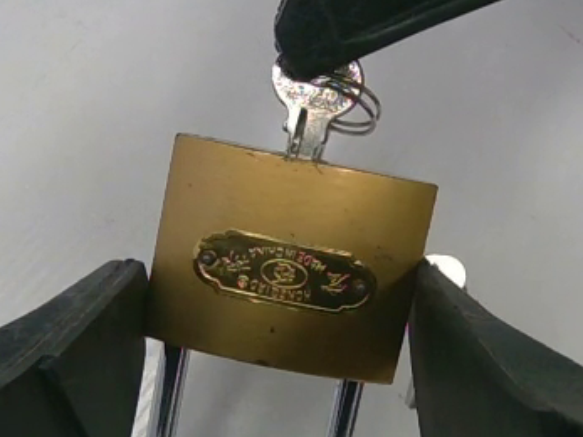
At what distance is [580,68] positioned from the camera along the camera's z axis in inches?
11.63

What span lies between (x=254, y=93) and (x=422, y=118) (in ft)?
0.238

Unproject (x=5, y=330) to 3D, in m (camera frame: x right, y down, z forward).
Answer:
(-0.044, 0.017, 0.101)

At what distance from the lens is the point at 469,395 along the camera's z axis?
0.096m

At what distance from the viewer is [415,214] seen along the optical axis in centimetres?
13.6

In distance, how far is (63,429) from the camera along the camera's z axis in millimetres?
99

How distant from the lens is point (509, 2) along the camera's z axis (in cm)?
30.3

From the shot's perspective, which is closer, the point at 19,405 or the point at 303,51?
the point at 19,405

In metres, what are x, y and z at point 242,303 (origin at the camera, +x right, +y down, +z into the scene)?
(-0.010, 0.017, 0.137)

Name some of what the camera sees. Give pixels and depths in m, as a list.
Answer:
- brass padlock [294, 276]: 0.136 m
- silver key [304, 115]: 0.141 m

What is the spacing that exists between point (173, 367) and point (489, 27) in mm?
225

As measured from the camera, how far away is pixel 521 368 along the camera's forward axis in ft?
0.281

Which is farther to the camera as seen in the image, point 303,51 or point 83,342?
point 303,51

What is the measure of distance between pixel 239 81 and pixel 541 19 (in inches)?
5.69

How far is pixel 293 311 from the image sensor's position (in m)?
0.137

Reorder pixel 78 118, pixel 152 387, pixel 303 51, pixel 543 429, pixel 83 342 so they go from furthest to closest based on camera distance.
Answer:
1. pixel 78 118
2. pixel 152 387
3. pixel 303 51
4. pixel 83 342
5. pixel 543 429

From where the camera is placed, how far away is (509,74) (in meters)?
0.291

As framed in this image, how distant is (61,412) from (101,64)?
20.6 centimetres
